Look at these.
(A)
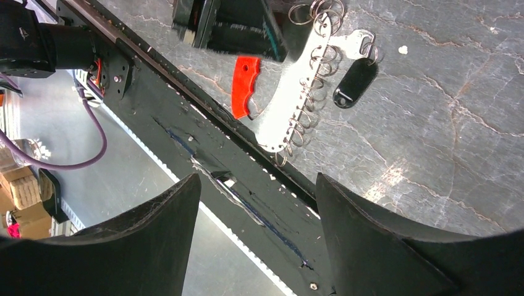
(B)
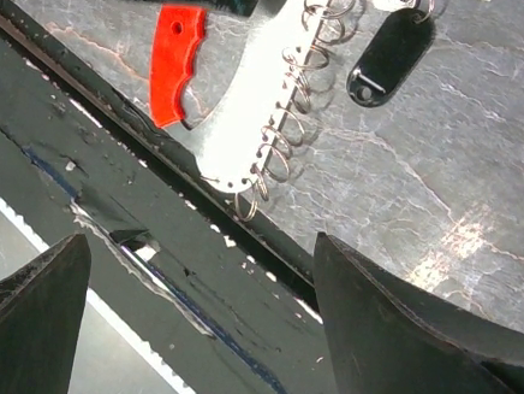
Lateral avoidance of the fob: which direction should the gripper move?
left
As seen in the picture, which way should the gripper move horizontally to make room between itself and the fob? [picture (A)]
left
